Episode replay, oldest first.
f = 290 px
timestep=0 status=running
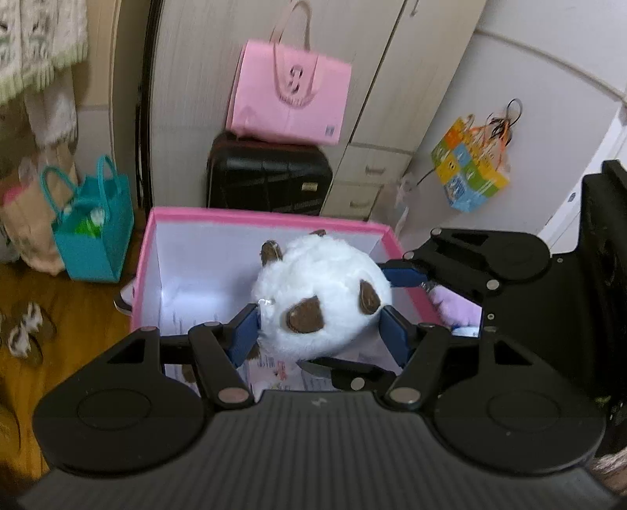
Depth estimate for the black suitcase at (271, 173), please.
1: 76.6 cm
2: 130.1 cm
1
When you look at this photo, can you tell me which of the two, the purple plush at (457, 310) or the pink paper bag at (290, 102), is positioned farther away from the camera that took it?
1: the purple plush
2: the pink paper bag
2
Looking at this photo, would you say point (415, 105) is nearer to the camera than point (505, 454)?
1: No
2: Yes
1
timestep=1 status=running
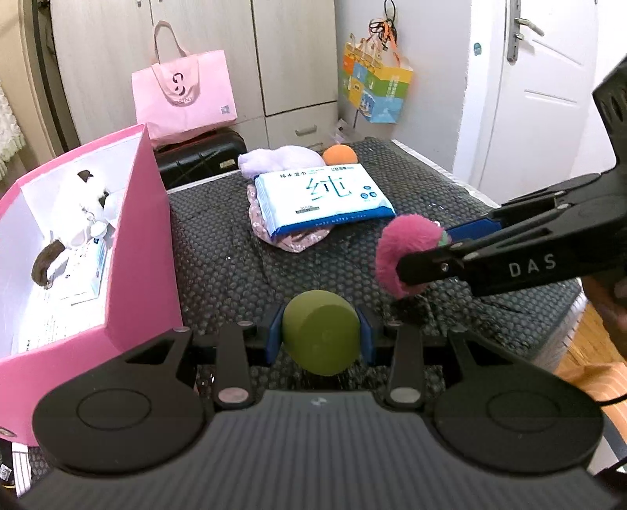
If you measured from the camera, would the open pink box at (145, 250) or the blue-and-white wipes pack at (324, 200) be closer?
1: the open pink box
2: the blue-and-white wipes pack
1
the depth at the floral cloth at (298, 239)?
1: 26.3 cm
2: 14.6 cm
1
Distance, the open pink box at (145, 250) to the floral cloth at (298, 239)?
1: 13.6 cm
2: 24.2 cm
1
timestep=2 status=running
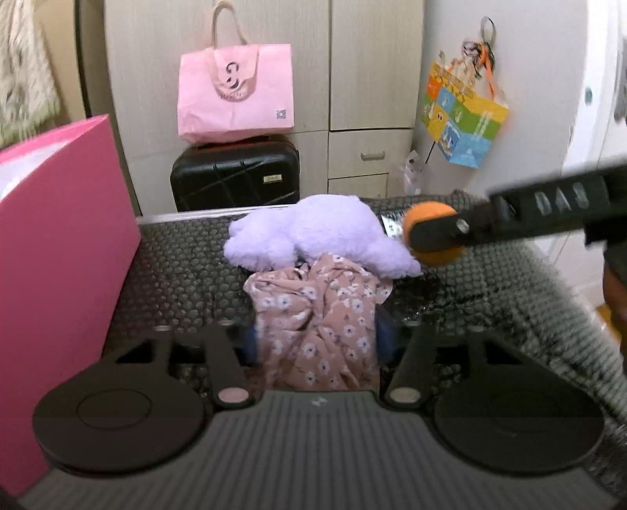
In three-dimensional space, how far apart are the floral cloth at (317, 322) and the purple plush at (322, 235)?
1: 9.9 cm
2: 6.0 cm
2
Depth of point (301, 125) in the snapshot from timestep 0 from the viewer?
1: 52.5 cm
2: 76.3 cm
2
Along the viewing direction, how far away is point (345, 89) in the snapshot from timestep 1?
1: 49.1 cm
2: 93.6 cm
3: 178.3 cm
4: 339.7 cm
2
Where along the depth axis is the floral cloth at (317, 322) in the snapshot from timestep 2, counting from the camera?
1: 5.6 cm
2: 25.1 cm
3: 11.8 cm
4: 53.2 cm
3
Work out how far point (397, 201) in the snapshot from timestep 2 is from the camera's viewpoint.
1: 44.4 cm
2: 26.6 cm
2
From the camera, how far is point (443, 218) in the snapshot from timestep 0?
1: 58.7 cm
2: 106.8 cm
2
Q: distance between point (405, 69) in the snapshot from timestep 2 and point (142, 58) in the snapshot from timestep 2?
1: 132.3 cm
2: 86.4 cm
2
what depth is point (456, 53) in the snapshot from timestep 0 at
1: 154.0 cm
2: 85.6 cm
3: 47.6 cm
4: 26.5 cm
2
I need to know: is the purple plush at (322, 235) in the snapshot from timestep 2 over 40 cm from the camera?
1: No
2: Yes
1
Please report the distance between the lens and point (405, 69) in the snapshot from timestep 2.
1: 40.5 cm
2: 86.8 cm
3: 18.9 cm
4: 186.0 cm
2
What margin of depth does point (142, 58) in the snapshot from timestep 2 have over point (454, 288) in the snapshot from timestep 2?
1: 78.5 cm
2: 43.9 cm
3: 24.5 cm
2
